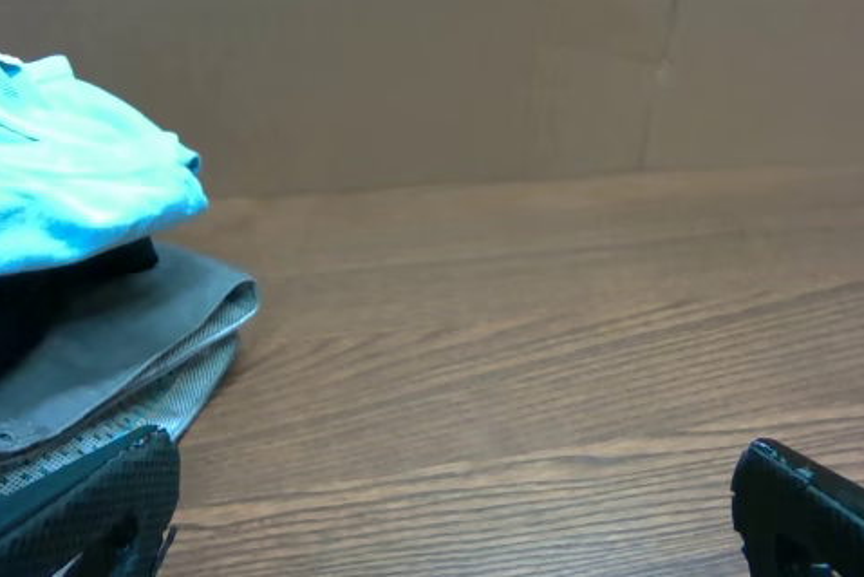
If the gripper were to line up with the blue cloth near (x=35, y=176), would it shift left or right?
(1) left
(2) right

1

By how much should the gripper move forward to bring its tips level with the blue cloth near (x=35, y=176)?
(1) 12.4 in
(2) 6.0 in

2

